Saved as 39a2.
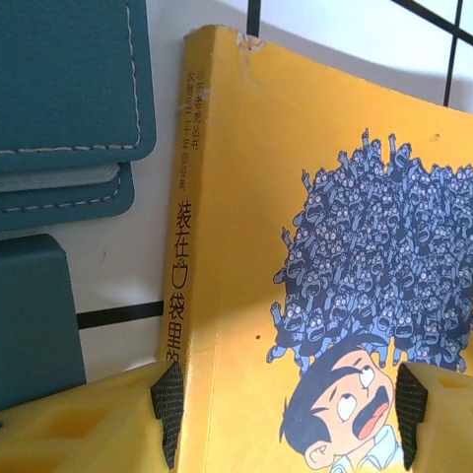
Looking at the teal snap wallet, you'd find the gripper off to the right in this shot.
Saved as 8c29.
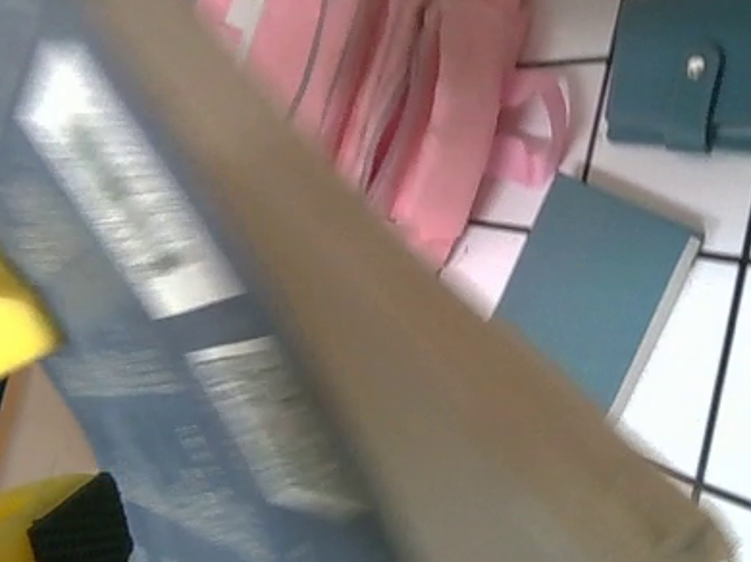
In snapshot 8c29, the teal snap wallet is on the right.
